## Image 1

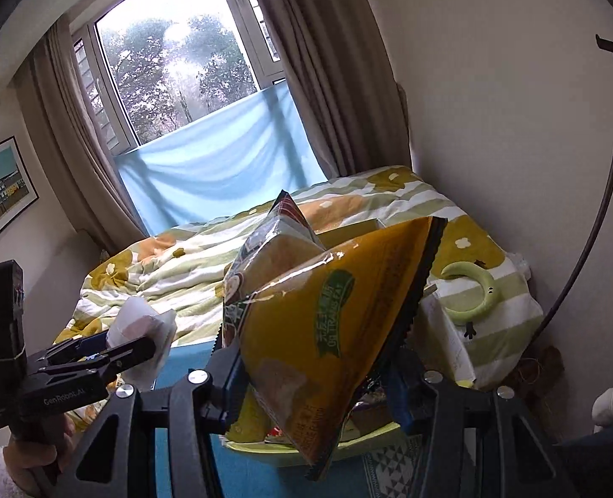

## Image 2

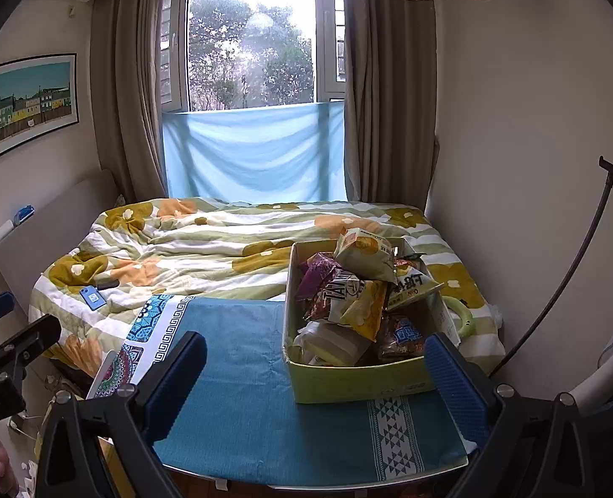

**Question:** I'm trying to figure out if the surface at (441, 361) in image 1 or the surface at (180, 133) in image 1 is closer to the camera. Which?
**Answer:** Of the surface at (180, 133) in image 1 and the surface at (441, 361) in image 1, the one nearer the lens is the surface at (441, 361) in image 1.

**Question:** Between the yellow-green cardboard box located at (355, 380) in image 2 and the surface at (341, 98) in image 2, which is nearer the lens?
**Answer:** Of the surface at (341, 98) in image 2 and the yellow-green cardboard box located at (355, 380) in image 2, the shallower in depth is the yellow-green cardboard box located at (355, 380) in image 2.

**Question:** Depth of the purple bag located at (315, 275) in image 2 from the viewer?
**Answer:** The camera depth at the purple bag located at (315, 275) in image 2 is 439 mm.

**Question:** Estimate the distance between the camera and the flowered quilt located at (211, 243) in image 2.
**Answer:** The camera is separated from the flowered quilt located at (211, 243) in image 2 by 1093 mm.

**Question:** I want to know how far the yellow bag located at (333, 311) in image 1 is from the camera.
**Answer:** The estimated depth of the yellow bag located at (333, 311) in image 1 from the camera is 83 mm.

